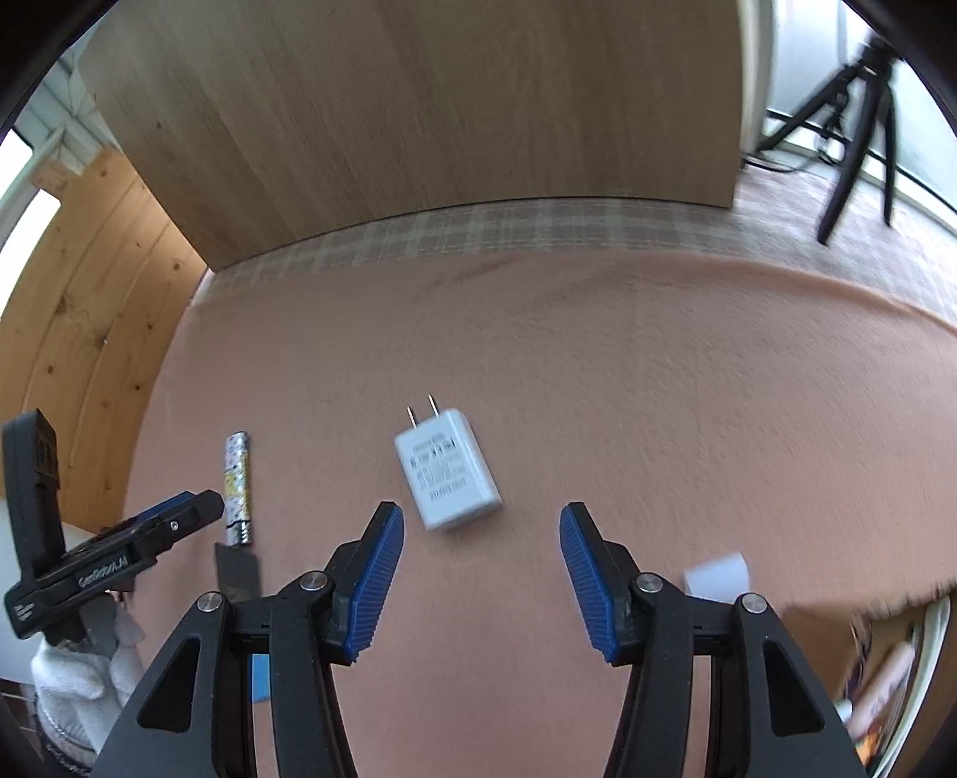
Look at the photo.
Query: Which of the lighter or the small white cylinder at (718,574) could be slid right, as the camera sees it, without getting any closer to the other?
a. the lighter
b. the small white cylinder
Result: b.
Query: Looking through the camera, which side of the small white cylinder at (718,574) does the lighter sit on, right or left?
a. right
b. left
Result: b.
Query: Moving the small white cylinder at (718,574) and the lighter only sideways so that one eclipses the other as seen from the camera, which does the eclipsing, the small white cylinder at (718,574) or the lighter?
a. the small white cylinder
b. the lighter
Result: a.
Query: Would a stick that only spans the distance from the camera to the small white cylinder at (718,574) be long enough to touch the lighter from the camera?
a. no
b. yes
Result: a.
